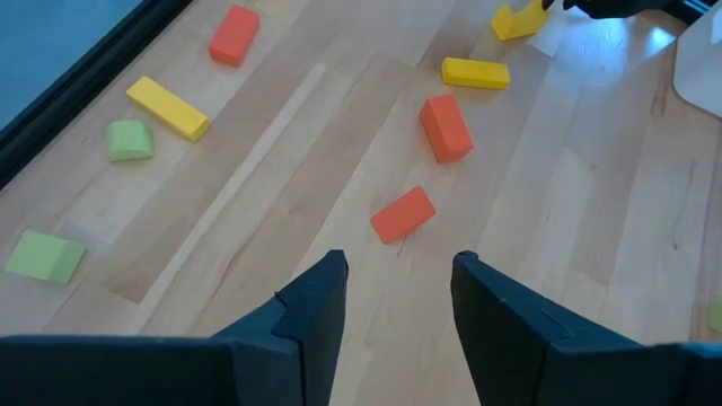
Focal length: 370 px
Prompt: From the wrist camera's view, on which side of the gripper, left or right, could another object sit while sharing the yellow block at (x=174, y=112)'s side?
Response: left

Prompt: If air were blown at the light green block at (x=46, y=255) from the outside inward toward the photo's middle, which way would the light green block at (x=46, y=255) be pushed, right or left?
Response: right

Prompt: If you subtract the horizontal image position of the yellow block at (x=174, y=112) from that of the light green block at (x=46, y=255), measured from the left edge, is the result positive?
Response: no

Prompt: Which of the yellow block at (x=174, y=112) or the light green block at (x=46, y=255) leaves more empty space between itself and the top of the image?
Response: the light green block

